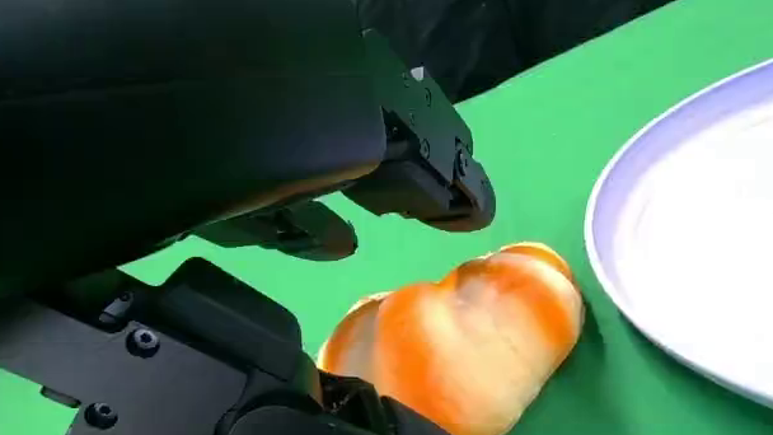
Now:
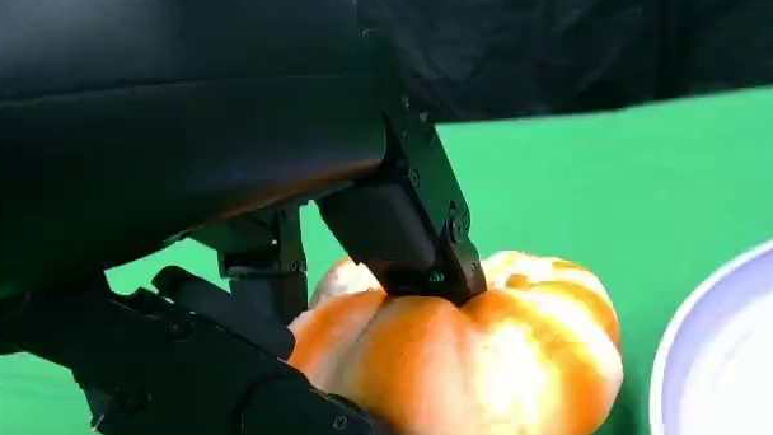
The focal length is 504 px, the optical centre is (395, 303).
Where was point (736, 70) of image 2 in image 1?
[579, 32]
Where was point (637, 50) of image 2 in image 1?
[494, 38]
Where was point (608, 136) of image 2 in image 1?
[495, 107]
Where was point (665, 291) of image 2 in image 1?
[581, 200]
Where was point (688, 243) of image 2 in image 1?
[586, 161]
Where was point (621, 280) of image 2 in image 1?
[545, 204]
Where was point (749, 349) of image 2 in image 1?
[652, 210]
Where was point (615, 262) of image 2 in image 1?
[536, 194]
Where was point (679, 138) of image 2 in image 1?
[551, 90]
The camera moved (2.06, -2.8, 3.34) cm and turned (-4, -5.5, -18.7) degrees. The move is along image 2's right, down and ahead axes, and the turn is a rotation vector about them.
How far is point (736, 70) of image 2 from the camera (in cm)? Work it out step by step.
Match in image 1: (579, 32)
Lens distortion: small
With the camera's turn undone = (579, 32) rotated by (4, 5.5, 18.7) degrees = (735, 60)
Parallax in y = 60 - 70 = -10 px
Pixels from centre = 60 - 303 = -243 px
Depth = (focal length * move down - pixels from centre * move ahead) / parallax = (504 * (-2.8) - (-243) * 3.34) / (-10) = (-1411.2 - (-811.62)) / (-10) = -599.58 / (-10) = 60.0 cm
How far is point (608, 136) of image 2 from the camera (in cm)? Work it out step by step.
Match in image 1: (495, 107)
Lens distortion: small
With the camera's turn undone = (495, 107) rotated by (4, 5.5, 18.7) degrees = (617, 113)
Parallax in y = 113 - 136 = -23 px
Pixels from centre = 113 - 303 = -190 px
Depth = (focal length * move down - pixels from centre * move ahead) / parallax = (504 * (-2.8) - (-190) * 3.34) / (-23) = (-1411.2 - (-634.6)) / (-23) = -776.6 / (-23) = 33.8 cm
